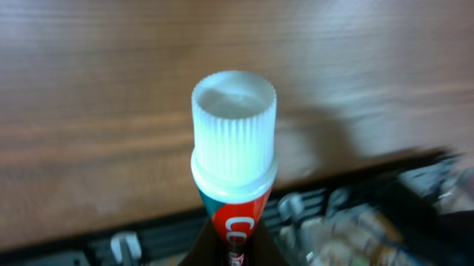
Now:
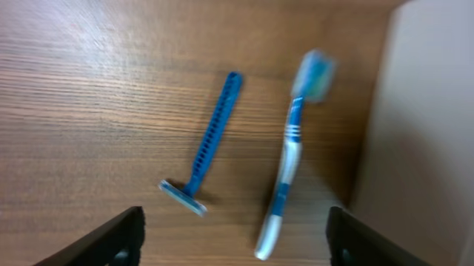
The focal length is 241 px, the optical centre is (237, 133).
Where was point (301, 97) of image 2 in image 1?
out of view
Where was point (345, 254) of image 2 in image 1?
on the gripper
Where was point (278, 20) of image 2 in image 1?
out of view
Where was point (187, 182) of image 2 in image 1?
out of view
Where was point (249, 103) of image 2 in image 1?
out of view
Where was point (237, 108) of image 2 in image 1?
out of view
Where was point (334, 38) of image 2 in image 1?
out of view
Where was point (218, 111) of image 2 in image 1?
out of view
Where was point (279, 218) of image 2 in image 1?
out of view
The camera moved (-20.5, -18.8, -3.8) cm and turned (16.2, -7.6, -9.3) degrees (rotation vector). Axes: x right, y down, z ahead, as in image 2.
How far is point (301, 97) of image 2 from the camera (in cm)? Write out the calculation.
In image 1: out of view, so can't triangulate
Depth by eye ≈ 19.0 cm
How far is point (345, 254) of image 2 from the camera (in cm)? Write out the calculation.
In image 1: it moves with the camera, so can't triangulate
Depth by eye ≈ 8.1 cm
